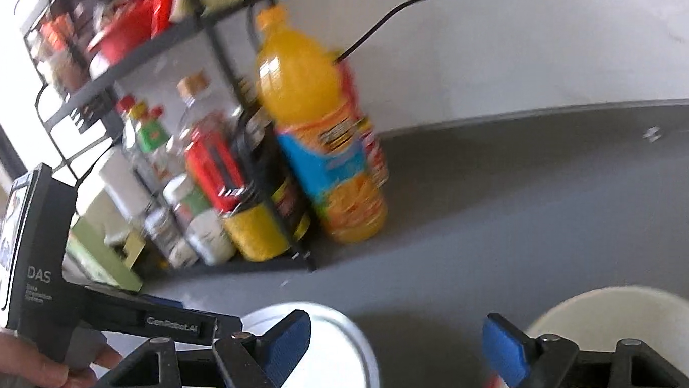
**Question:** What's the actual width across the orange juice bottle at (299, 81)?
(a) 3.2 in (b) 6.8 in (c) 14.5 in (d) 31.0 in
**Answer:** a

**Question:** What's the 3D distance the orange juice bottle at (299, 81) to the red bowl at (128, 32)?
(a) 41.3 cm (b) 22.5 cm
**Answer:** b

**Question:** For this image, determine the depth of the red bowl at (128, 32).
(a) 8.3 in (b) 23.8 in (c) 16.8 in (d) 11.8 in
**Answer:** d

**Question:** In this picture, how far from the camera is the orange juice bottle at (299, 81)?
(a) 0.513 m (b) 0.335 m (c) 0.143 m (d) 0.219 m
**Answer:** b

